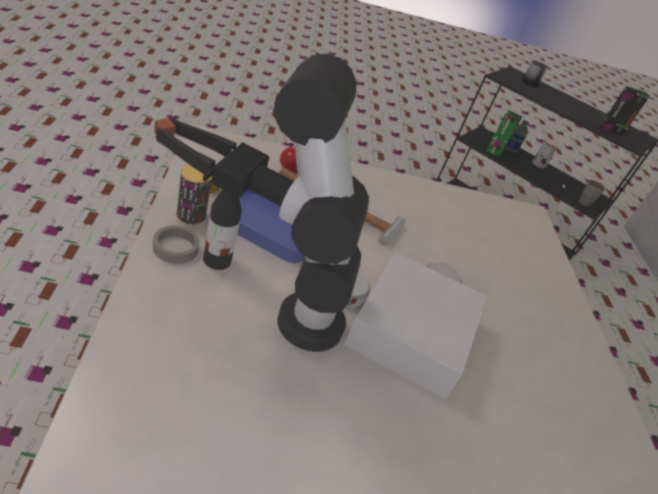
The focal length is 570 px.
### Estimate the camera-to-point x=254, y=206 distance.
52.9 inches.

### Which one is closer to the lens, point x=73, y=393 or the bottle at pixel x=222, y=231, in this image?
Point x=73, y=393.

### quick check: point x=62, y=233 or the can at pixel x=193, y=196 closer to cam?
The can at pixel x=193, y=196.

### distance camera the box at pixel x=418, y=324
42.2 inches.

